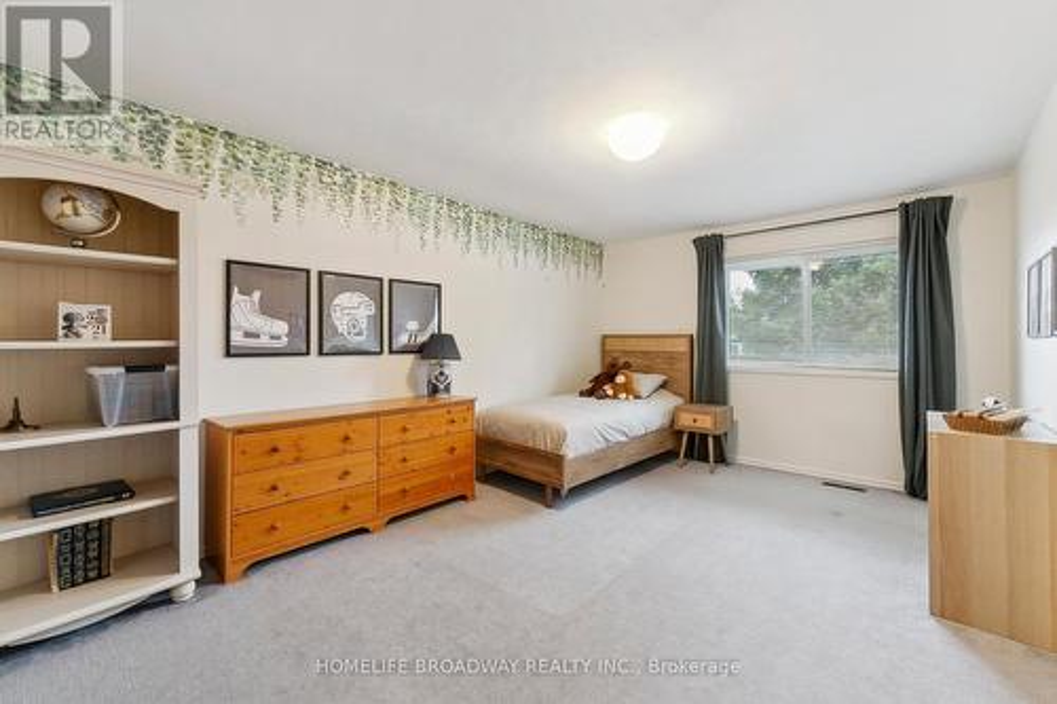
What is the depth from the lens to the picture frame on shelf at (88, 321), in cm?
195.7
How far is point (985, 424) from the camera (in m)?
1.96
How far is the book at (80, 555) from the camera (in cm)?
195.1
